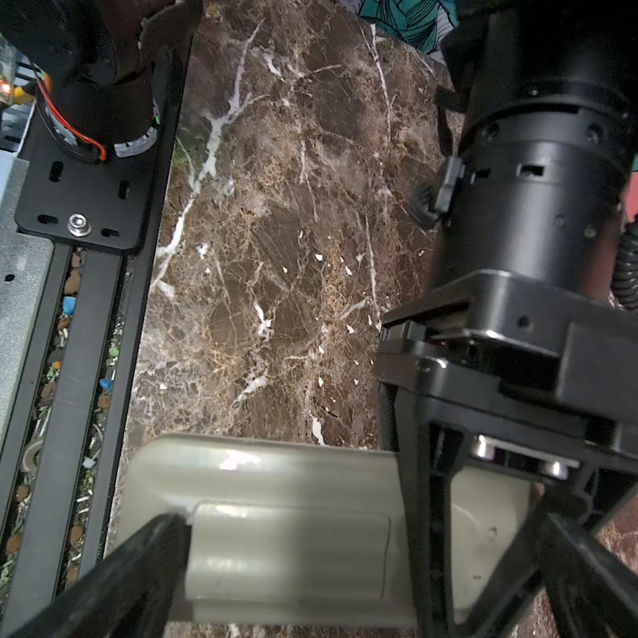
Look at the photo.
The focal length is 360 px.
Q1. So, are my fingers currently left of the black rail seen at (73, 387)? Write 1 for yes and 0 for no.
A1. 0

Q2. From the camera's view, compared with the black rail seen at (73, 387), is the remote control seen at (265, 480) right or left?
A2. right

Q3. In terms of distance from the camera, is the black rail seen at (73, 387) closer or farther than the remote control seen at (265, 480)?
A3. farther

